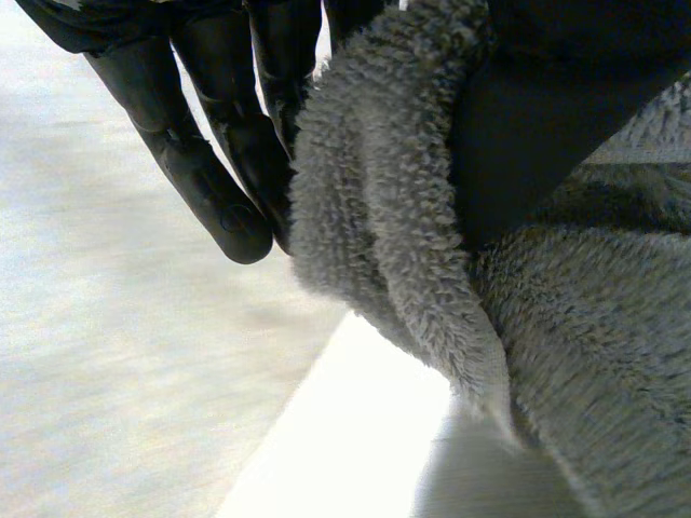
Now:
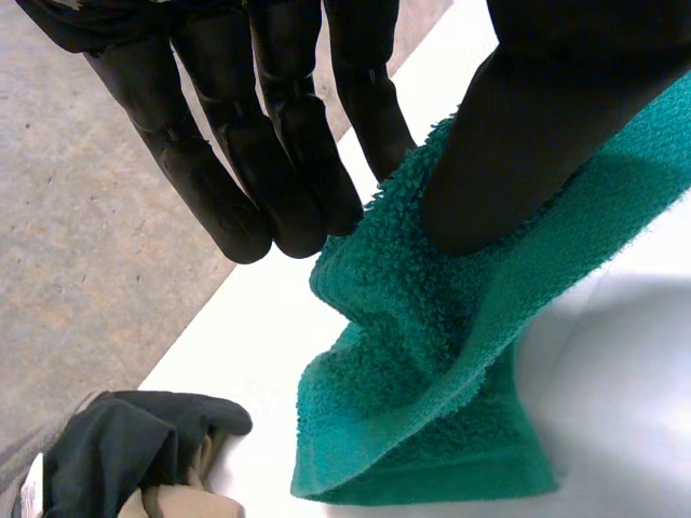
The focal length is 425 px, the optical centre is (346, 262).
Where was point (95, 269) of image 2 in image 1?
[70, 494]
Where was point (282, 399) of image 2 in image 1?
out of view
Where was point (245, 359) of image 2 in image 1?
out of view
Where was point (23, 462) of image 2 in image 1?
out of view
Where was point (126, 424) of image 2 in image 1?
out of view
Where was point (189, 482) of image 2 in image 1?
out of view
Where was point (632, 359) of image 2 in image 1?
out of view
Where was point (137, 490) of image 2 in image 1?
out of view
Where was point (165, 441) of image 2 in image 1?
out of view
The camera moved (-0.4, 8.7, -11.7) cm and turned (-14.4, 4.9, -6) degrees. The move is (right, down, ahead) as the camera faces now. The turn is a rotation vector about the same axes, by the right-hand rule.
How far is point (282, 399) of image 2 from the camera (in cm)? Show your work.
Same point in image 1: out of view, so can't triangulate
Depth by eye ~ 32.9 cm
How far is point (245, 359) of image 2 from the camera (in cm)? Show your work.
Same point in image 1: out of view, so can't triangulate
Depth by eye ~ 41.6 cm
